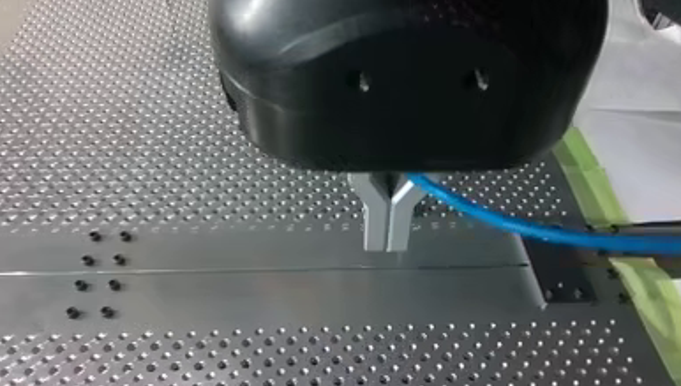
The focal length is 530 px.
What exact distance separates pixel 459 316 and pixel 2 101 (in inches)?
24.38

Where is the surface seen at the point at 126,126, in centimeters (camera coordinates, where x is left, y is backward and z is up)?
(26.5, -67.3, 8.3)

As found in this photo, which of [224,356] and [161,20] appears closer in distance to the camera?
[224,356]

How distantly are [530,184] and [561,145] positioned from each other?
92mm

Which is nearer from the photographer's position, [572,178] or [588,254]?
[588,254]

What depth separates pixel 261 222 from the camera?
0.58 m

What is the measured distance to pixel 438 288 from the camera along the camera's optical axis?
1.747 feet

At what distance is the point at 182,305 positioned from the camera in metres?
0.50

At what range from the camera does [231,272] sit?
1.743 ft

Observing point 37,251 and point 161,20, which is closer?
point 37,251

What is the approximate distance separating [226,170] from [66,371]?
0.886ft

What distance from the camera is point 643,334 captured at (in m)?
0.51

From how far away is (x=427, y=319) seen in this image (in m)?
0.51

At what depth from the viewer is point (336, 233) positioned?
573 mm

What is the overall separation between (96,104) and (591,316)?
2.071ft

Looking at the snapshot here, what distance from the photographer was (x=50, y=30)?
31.84 inches

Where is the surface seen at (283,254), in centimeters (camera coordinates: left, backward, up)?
(5.9, -55.0, -6.4)
